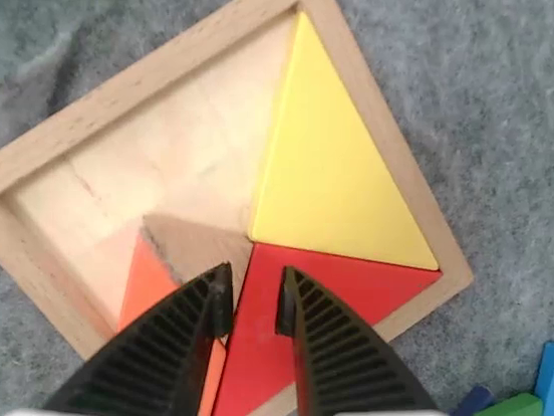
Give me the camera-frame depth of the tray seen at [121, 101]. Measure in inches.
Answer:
about 5.2 inches
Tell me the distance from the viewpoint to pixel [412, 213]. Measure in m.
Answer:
about 0.156 metres
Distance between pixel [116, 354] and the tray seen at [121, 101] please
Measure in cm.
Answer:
about 7.5 centimetres
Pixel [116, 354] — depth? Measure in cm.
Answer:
about 9.0 centimetres
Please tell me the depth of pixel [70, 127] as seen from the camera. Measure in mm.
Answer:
about 131 millimetres
